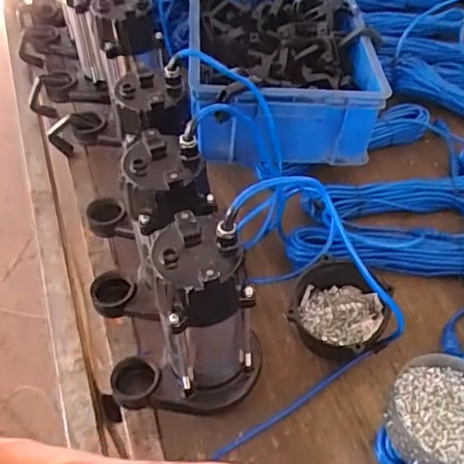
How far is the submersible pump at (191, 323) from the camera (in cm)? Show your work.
Edge pixels: (187, 213), (188, 414)
Actual span: about 20.7 cm
Span in pixels = sqrt((188 - 187)^2 + (414 - 213)^2) = 201 px
Focal length: about 560 px
Depth = focal length * actual span / span in pixels = 560 * 20.7 / 201 = 57.7 cm
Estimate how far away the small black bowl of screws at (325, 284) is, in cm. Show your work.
Edge pixels: (287, 313), (389, 313)
Actual span: about 13.8 cm
Span in pixels = 389 - 287 = 102 px
Depth = focal length * actual span / span in pixels = 560 * 13.8 / 102 = 75.8 cm
